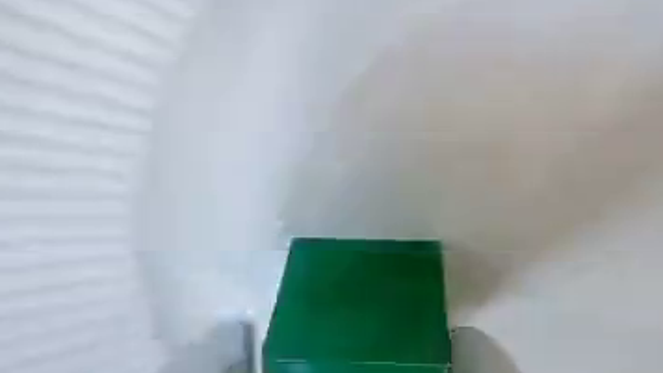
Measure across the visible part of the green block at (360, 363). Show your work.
Real size ≈ 2.1 cm
Edges: (264, 363), (450, 363)
Size in the image = 450 − 264 = 186 px
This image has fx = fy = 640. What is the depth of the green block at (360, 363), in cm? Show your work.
Distance from the camera = focal length × real size / size in the image = 640 × 2.1 / 186 = 7.2 cm
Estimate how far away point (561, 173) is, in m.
0.086
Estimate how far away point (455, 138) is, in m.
0.084
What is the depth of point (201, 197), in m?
0.089
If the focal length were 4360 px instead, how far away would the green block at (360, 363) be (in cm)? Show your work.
Distance from the camera = focal length × real size / size in the image = 4360 × 2.1 / 186 = 49.2 cm
